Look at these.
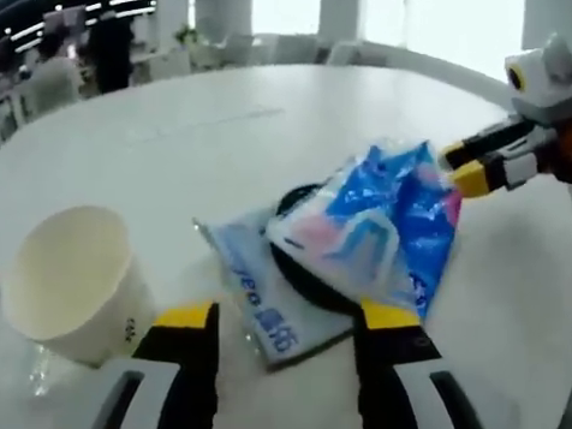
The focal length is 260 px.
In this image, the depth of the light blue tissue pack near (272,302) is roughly 14.4 cm.
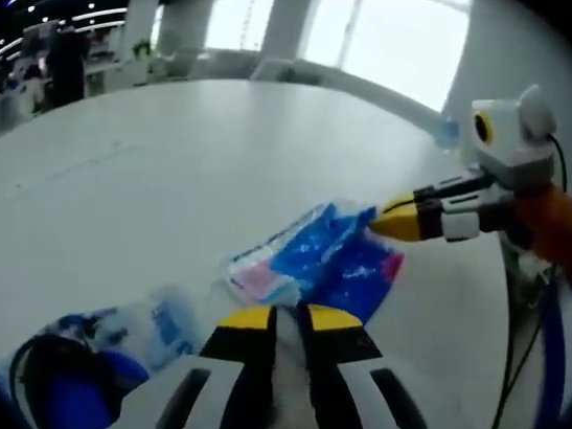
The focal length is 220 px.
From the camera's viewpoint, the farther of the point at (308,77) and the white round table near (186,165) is the point at (308,77).
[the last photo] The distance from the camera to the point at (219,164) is 27.9 cm.
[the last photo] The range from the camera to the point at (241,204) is 22.8 cm.
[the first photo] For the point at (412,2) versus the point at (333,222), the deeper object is the point at (412,2).
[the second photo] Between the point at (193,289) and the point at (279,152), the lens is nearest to the point at (193,289).
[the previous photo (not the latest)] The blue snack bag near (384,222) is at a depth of 13.9 cm.
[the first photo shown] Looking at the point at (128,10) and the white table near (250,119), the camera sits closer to the white table near (250,119).
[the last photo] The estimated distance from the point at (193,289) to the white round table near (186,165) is 17.6 cm.
